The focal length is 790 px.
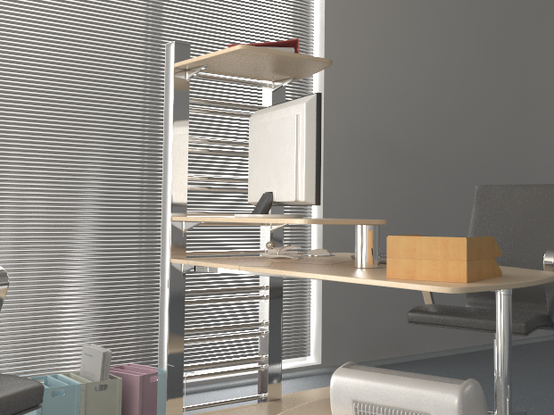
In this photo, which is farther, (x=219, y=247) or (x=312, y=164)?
(x=219, y=247)

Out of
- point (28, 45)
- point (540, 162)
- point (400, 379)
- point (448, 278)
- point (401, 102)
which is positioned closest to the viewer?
point (448, 278)

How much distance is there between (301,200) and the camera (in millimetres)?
2628

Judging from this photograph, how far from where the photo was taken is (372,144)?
4.83 meters

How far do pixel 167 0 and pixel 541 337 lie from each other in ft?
12.1

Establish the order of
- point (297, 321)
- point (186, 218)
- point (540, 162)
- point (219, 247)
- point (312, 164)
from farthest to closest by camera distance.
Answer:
point (540, 162) → point (297, 321) → point (219, 247) → point (186, 218) → point (312, 164)

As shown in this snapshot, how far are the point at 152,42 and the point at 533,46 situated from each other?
3.15 meters

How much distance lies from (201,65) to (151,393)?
1.51 meters

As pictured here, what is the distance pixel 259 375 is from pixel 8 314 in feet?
3.84

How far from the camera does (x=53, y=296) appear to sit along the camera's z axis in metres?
3.71

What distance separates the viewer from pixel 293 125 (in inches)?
105

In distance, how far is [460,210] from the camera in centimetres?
531

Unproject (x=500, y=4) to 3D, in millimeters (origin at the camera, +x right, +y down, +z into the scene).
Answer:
(1615, -1465, 5590)

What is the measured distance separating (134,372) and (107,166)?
3.25 ft

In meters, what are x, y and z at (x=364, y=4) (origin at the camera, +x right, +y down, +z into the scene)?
(0.54, -1.25, 4.79)

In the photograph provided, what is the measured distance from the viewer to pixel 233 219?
8.74ft

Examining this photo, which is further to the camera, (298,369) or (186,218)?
(298,369)

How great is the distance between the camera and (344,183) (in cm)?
469

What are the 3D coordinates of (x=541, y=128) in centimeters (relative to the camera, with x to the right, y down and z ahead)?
(198, -60, 587)

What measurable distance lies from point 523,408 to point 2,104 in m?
2.79

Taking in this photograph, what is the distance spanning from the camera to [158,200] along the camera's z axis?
4037 mm

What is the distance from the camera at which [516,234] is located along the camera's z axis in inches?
133

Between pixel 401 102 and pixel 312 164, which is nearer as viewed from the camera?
pixel 312 164
